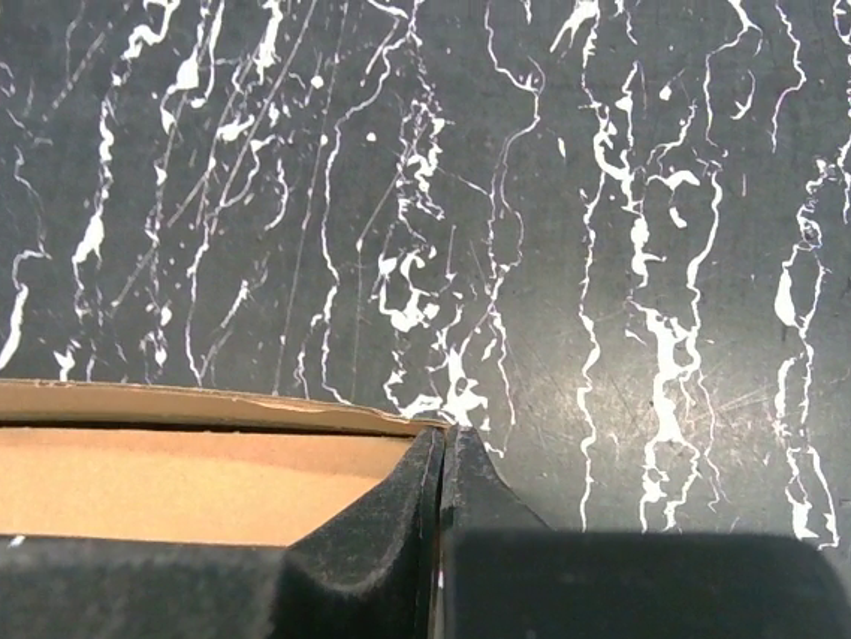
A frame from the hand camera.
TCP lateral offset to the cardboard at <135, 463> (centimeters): 8.9 left
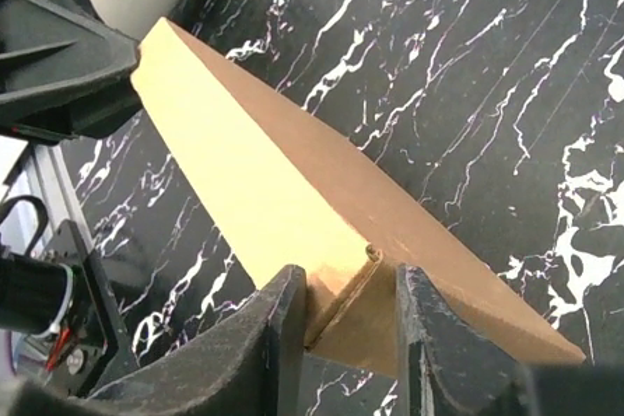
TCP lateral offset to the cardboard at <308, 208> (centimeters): 1.2 left
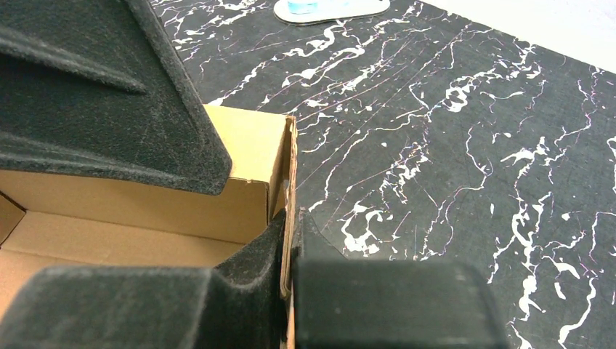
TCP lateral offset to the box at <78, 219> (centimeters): 13.7 left
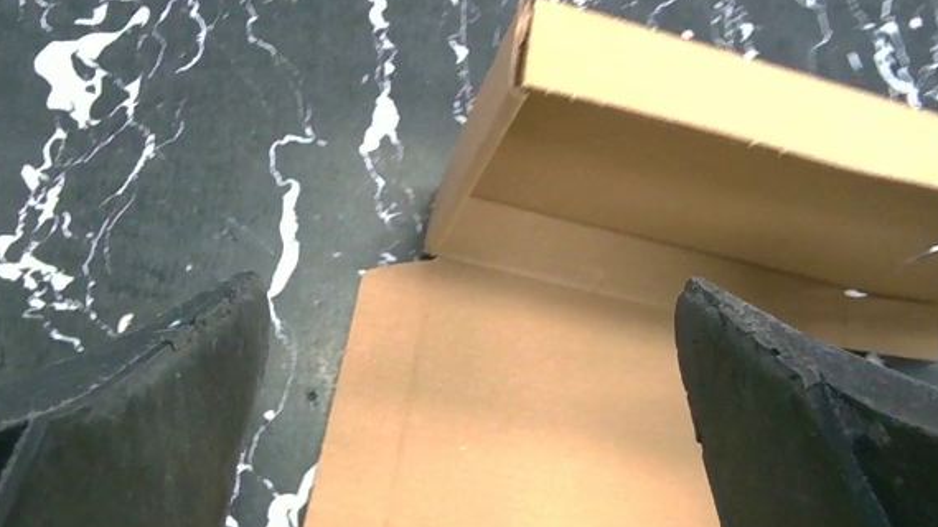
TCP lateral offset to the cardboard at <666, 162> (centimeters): 6.0 right
